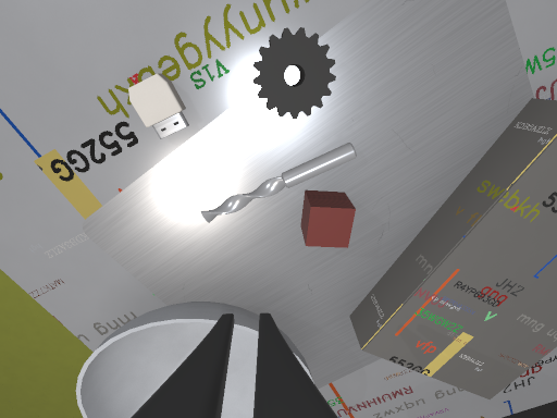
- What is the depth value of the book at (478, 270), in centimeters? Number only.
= 20.2
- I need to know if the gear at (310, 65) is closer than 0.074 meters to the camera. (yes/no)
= No
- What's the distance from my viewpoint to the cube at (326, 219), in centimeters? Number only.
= 18.8
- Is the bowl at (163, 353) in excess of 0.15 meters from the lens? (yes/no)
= Yes
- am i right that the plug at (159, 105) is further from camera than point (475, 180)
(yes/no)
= No
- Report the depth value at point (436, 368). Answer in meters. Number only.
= 0.243
